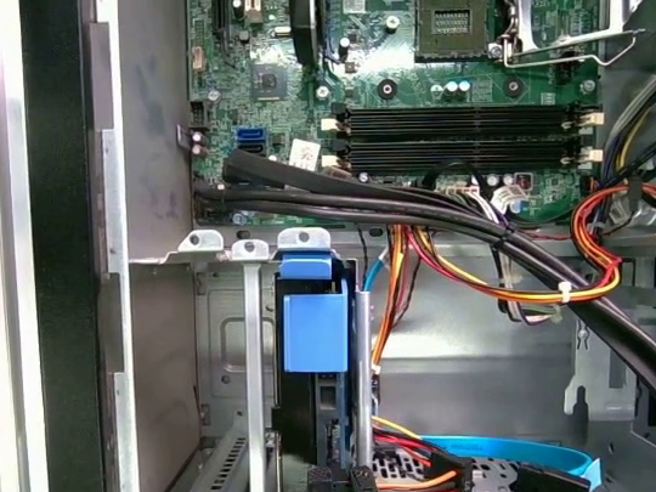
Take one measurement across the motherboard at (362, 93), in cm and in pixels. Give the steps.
True size ≈ 23.5 cm
Opposite edges: (189, 75), (587, 118)
Apparent size = √((587 - 189)² + (118 - 75)²) = 400 px
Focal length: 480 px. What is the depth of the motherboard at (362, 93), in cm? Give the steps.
Depth = focal length · true size / apparent size = 480 · 23.5 / 400 = 28.2 cm
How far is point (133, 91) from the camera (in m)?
0.219
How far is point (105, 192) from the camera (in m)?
0.149
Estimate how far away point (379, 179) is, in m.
0.288
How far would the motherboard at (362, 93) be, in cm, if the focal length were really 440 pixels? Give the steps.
Depth = focal length · true size / apparent size = 440 · 23.5 / 400 = 25.9 cm
